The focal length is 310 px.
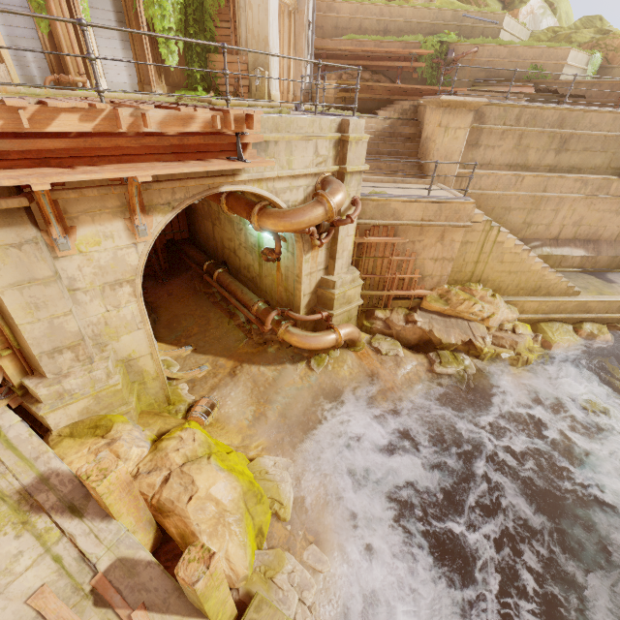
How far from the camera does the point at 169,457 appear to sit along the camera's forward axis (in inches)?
228

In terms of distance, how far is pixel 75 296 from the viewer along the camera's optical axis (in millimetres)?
5258

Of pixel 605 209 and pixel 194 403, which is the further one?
pixel 605 209

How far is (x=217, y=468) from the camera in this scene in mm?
5984

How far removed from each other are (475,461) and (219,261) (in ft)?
36.7

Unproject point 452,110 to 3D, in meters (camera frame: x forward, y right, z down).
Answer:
(9.86, 4.54, -6.33)

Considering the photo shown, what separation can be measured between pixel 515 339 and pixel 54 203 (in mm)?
13011

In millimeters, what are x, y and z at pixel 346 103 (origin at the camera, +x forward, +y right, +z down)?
(15125, 1772, -10091)

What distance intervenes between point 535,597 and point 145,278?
15535 mm

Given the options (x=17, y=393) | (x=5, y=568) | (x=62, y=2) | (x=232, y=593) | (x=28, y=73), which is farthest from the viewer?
(x=28, y=73)

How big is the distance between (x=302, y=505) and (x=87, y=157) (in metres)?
7.24

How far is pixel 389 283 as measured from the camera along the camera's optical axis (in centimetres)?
1056

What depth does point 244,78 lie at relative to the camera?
13.6 metres

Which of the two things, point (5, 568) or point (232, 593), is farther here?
point (232, 593)

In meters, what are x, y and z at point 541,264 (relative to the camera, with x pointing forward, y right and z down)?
(10.77, 8.02, -1.56)

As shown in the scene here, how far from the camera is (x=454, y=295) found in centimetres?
1075

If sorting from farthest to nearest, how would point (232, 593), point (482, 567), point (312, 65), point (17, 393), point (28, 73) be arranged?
point (312, 65) > point (28, 73) > point (482, 567) > point (17, 393) > point (232, 593)

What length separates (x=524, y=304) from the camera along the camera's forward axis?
11.5 meters

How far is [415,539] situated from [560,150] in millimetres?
13718

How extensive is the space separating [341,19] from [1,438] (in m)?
21.6

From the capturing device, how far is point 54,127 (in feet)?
12.0

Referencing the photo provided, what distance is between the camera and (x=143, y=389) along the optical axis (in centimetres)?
698

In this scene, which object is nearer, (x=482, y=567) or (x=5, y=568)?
(x=5, y=568)
